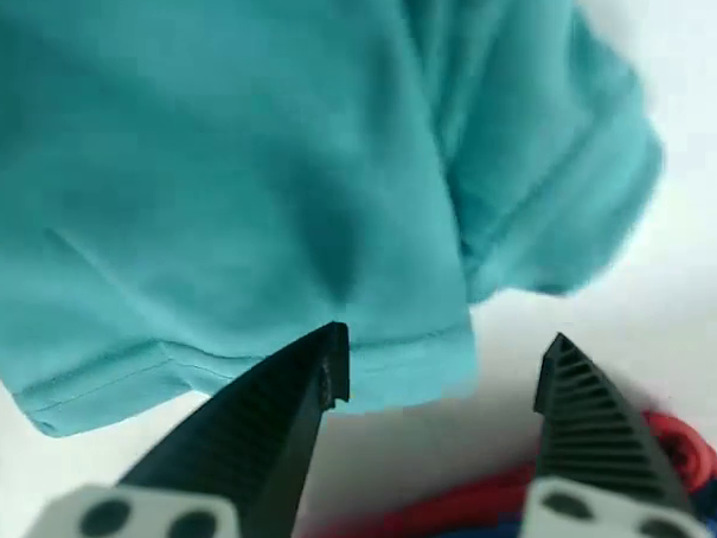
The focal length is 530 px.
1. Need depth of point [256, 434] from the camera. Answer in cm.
About 9.4 cm.
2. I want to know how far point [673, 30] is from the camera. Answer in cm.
About 12.7 cm.
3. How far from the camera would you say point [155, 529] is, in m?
About 0.070 m.
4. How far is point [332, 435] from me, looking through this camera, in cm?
About 18.9 cm.
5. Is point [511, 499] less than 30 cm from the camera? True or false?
True.
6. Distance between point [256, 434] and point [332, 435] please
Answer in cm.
About 10.0 cm.
